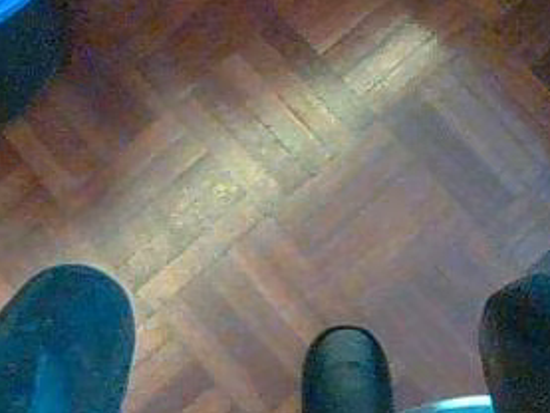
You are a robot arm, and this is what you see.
The estimated depth of point (479, 10) from the camera is 70.0 cm.
distance from point (348, 80) to point (243, 257) is roughly 17.5 cm
In the real scene, point (229, 132) and point (479, 10) are separated by 23.8 cm, point to point.
In camera coordinates, point (348, 80) has a depth of 69.0 cm.
The distance separating point (425, 225) and point (197, 122) is roughly 21.0 cm.
Point (243, 257) lies at roughly 66.3 cm from the camera.
